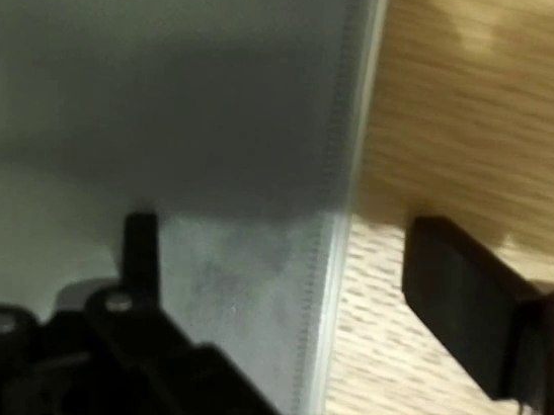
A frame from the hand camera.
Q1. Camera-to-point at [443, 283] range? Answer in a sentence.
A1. The camera is separated from the point at [443, 283] by 15.7cm.

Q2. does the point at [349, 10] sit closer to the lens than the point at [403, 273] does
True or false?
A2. True.

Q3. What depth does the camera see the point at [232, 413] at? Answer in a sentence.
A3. The distance between the lens and the point at [232, 413] is 9.1cm.

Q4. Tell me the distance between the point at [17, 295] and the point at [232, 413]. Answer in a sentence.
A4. The 3D distance between the point at [17, 295] and the point at [232, 413] comes to 9.2cm.

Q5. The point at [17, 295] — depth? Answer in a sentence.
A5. The depth of the point at [17, 295] is 16.5cm.

